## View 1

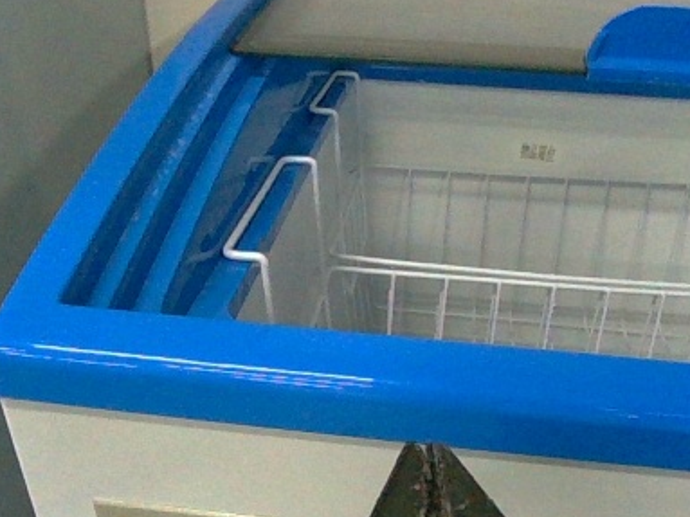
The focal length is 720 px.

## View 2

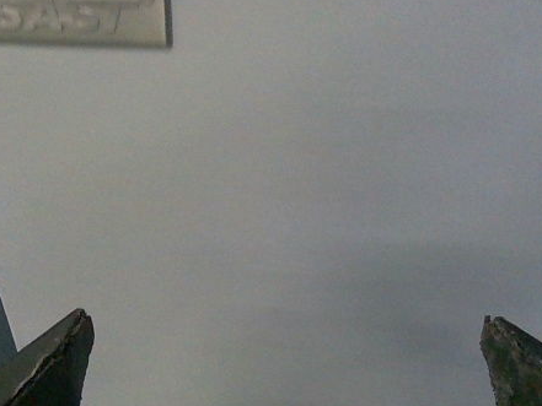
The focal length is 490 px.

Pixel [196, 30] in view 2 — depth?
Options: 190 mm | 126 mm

190 mm

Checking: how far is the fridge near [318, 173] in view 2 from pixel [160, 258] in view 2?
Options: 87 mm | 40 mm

87 mm

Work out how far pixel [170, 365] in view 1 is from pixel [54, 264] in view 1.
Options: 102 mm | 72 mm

72 mm

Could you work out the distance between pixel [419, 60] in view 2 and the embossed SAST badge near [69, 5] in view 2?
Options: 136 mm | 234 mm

136 mm

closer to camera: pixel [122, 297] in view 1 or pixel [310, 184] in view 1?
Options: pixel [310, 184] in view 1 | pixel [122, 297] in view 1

pixel [122, 297] in view 1

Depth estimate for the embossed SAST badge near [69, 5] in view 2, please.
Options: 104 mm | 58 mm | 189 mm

189 mm

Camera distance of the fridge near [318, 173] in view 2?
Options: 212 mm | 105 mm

212 mm

